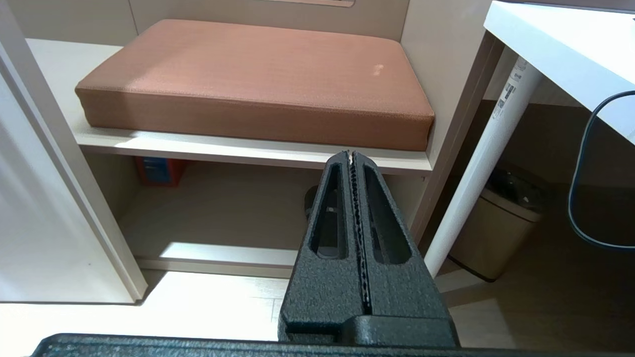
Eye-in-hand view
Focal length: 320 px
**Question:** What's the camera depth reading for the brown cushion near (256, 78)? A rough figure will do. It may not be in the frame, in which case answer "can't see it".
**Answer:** I'd estimate 66 centimetres.

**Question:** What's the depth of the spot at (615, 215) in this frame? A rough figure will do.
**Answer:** 117 centimetres from the camera.

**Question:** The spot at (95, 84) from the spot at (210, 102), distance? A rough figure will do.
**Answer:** The distance is about 21 centimetres.

